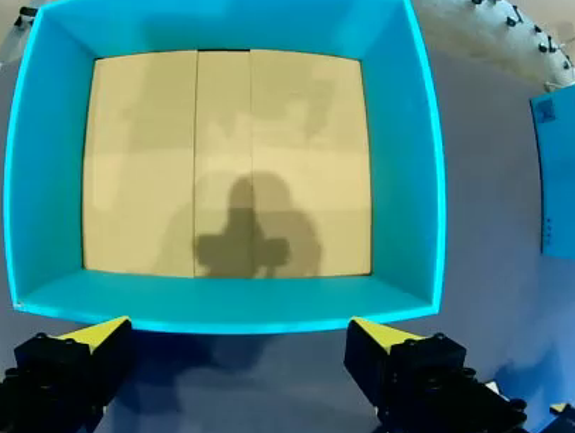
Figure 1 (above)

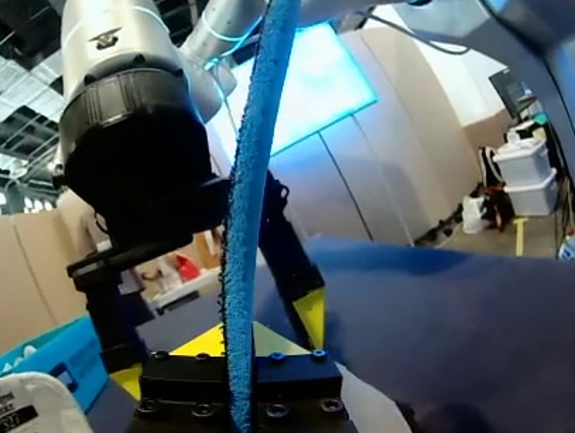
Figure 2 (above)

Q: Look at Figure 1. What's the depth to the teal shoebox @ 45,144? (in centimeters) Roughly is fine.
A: Approximately 22 cm.
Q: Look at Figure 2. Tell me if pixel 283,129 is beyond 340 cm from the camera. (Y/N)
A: N.
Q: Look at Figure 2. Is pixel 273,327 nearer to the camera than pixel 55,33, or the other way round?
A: Pixel 273,327.
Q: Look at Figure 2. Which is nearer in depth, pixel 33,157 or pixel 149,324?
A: Pixel 149,324.
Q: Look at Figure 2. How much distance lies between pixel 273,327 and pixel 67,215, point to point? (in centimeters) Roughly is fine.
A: Approximately 263 cm.
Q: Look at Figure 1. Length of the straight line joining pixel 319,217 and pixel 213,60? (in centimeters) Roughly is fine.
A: Approximately 23 cm.
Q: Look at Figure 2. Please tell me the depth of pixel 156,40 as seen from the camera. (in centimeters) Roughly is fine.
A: Approximately 16 cm.
